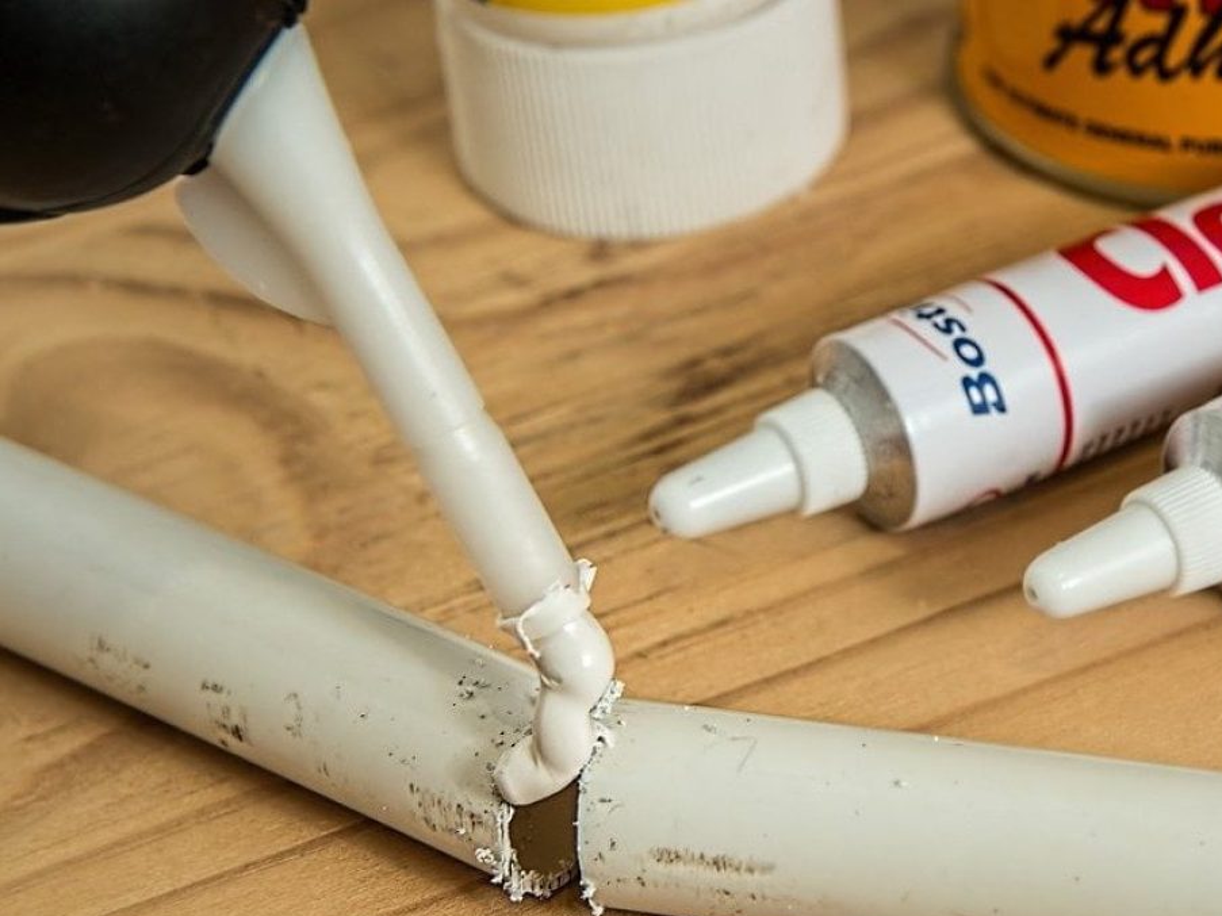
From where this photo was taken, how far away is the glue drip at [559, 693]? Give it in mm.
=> It's roughly 278 mm from the lens.
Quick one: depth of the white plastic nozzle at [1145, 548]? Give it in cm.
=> Estimated at 30.0 cm.
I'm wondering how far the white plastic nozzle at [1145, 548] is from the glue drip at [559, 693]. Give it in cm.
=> About 5.9 cm apart.
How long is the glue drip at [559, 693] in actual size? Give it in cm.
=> I'd put the glue drip at [559, 693] at 2.1 cm.
